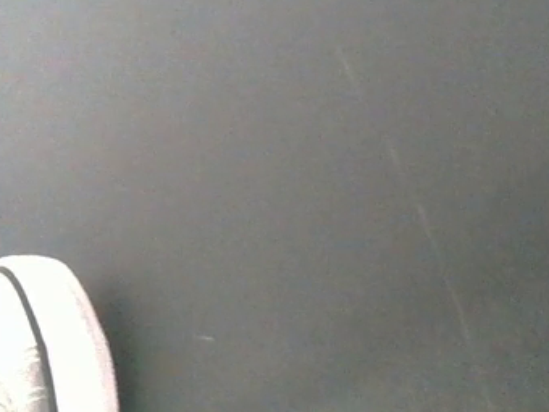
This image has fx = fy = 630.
Operator: What's the z-distance of point <407, 23> from the camera? Tell me briefly.
Robot: About 21.1 centimeters from the camera.
Operator: What's the depth to point <255, 37>? Tell me briefly.
Robot: Approximately 26.9 centimeters.
Operator: What's the camera depth reading for point <533, 367>? Answer in a sentence.
Robot: I'd estimate 14.7 centimeters.
Operator: Between point <502, 299> and point <519, 230>, how far is it? Tell me briefly.
Robot: ~1.9 centimeters
Operator: What's the depth of point <519, 230> in this frame? Tell me briefly.
Robot: About 16.1 centimeters.
Operator: When you look at this photo, can you tell me which of the two, point <268, 409> or point <502, 299>, is positioned farther away from the camera that took it? Answer in a sentence.
Robot: Point <268, 409> sits farther back.
Operator: Guess how far point <309, 311> is from the lens. Tell me briefly.
Robot: Roughly 20.6 centimeters.
